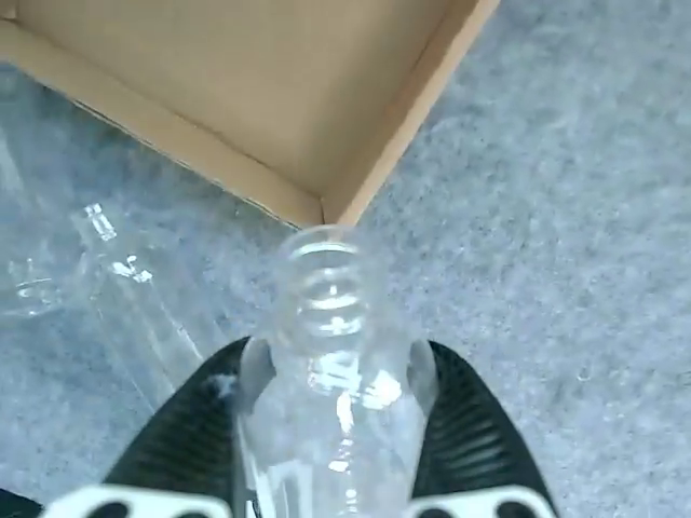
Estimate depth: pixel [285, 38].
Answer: roughly 7.3 inches
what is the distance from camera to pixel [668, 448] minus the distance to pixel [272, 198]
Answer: roughly 3.2 inches
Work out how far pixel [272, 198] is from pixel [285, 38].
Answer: roughly 2.4 inches
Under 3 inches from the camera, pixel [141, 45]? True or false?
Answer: false
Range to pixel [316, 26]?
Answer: roughly 7.3 inches
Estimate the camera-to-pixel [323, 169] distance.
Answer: roughly 8.0 inches
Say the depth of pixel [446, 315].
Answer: roughly 9.1 inches
